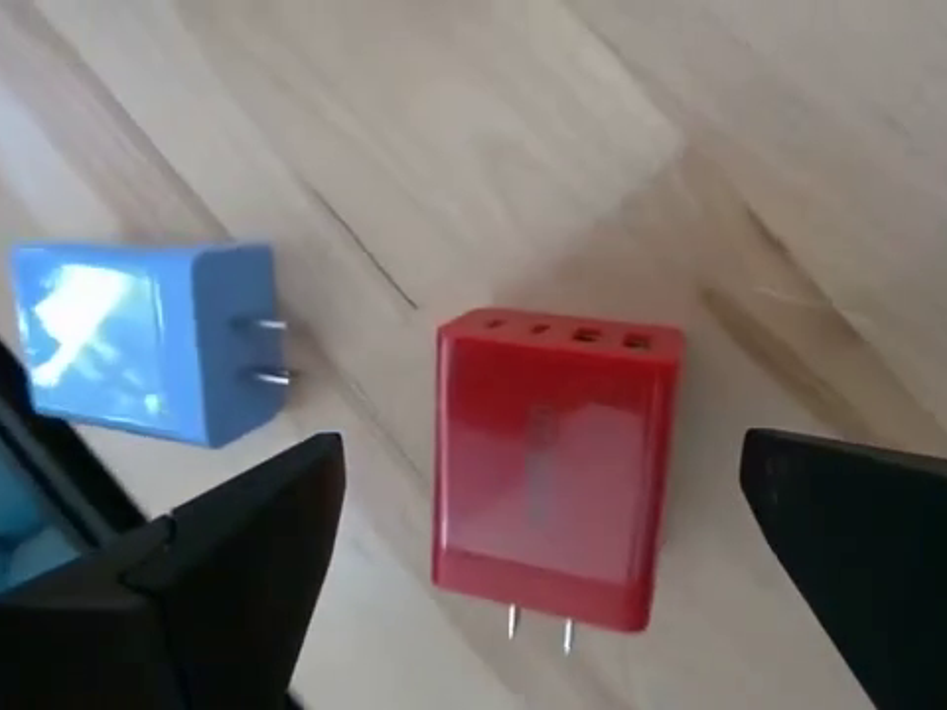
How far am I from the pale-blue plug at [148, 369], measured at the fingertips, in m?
roughly 0.096 metres
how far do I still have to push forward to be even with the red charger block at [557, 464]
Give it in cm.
Close to 0.6 centimetres.
